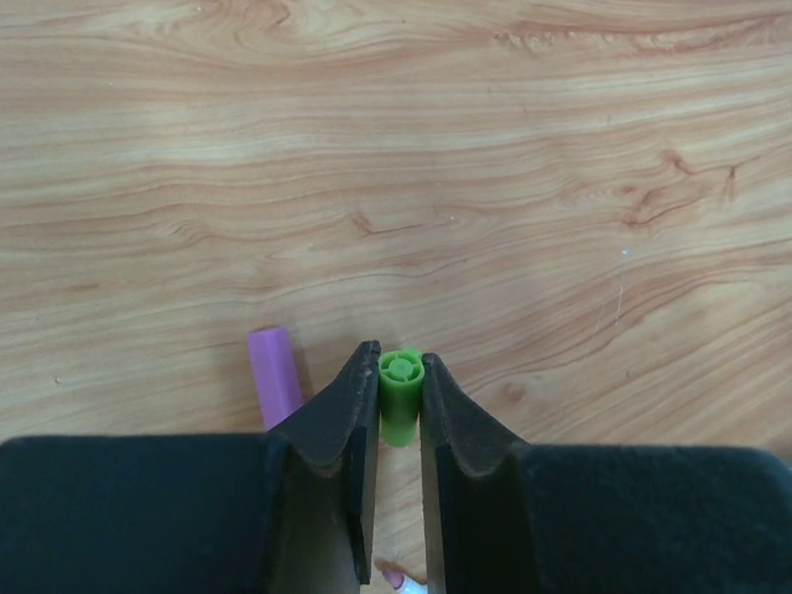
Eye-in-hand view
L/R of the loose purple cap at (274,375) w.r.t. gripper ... Left.
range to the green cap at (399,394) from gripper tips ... 2.6 centimetres.
